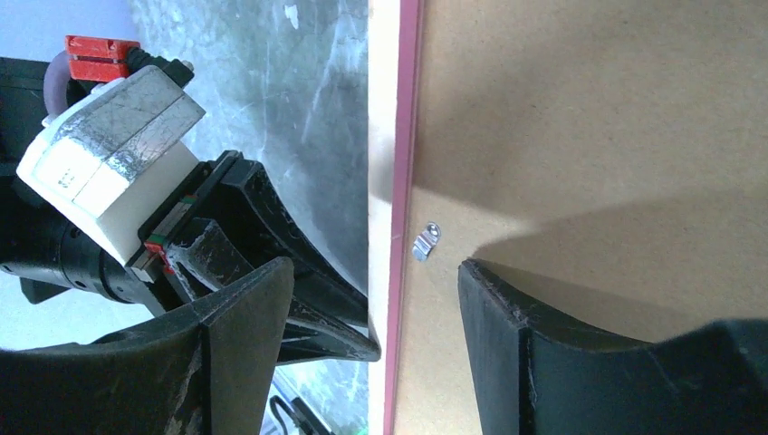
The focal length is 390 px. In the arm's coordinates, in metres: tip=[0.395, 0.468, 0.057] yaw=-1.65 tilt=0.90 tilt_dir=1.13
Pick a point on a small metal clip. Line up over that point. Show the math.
Small metal clip: pixel (427, 239)
Going straight down, the gripper lands at: (429, 236)
Error right in the picture ≈ -0.002 m
Error up in the picture ≈ -0.002 m
Picture right, in the arm's axes = (cos(yaw), sin(yaw)) = (cos(-1.65), sin(-1.65)) = (-0.079, -0.997)
Picture up, in the arm's axes = (-sin(yaw), cos(yaw)) = (0.997, -0.079)
Move = error right × picture right + error up × picture up = -0.002 × (-0.079, -0.997) + (-0.002) × (0.997, -0.079) = (-0.002, 0.002) m
New position = tip + move = (0.395, 0.468) + (-0.002, 0.002) = (0.393, 0.470) m
Distance to move = √((-0.002)² + 0.002²) = 0.003 m
Lined up already (within 0.02 m)? 0.003 < 0.02, so yes
